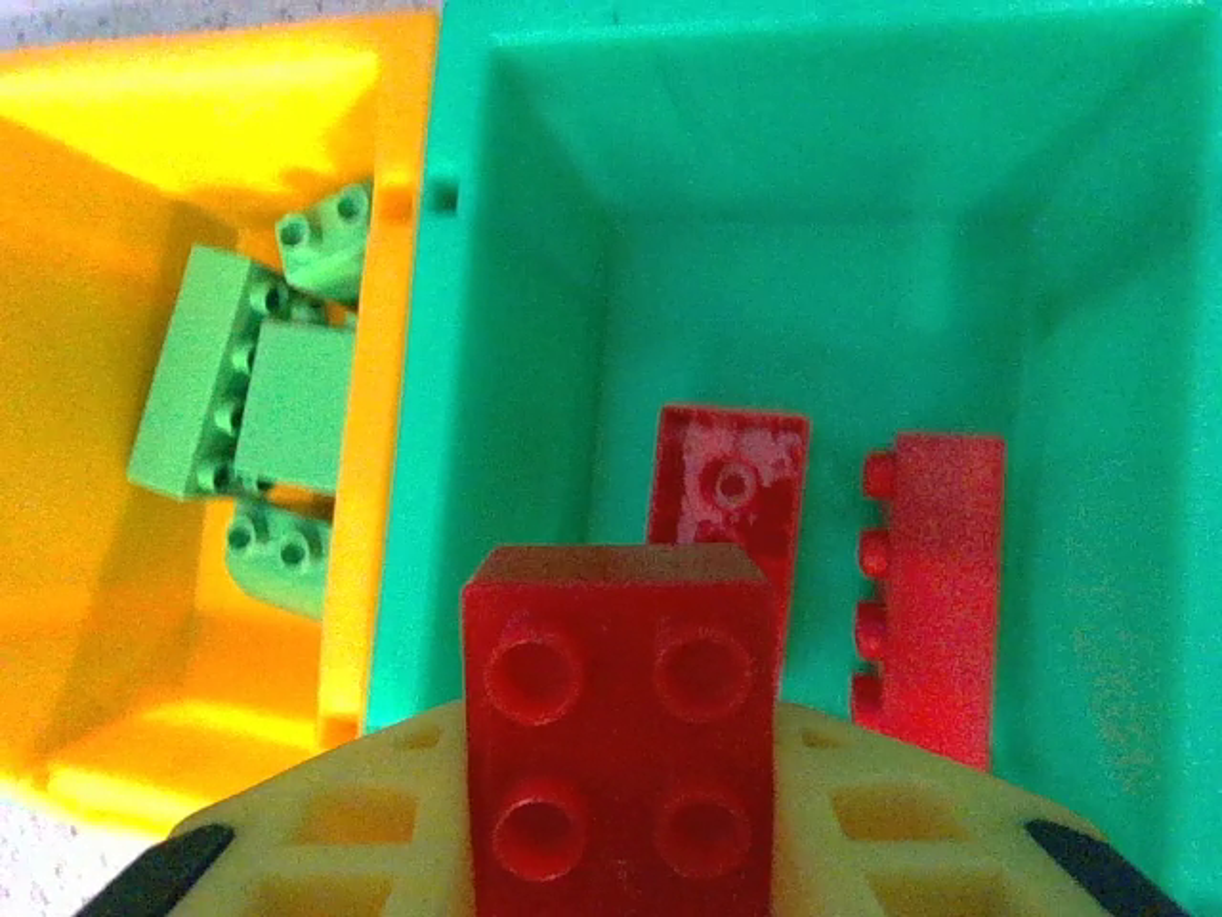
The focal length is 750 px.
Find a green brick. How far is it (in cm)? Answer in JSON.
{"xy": [184, 447], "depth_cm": 18.8}
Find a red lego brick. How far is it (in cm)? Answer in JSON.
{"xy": [621, 663], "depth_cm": 7.5}
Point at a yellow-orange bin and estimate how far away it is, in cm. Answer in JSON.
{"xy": [159, 692], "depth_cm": 20.9}
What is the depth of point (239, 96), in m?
0.143
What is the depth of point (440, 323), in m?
0.119
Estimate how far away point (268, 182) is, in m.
0.182
